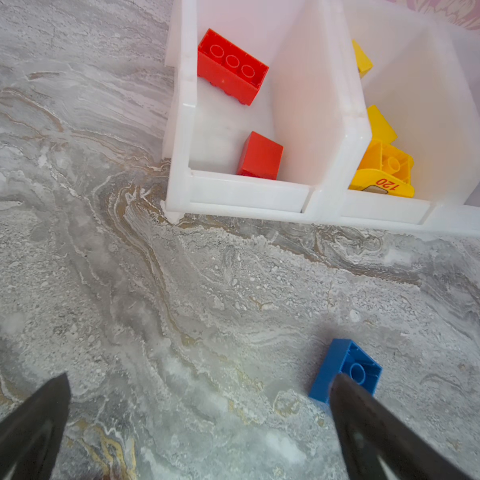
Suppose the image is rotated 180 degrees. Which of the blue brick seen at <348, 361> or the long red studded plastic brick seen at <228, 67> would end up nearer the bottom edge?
the long red studded plastic brick
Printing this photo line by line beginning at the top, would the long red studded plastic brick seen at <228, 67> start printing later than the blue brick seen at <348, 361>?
no
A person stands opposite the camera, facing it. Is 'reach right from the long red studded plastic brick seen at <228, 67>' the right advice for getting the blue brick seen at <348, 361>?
no
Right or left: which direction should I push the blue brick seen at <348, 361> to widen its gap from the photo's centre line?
right
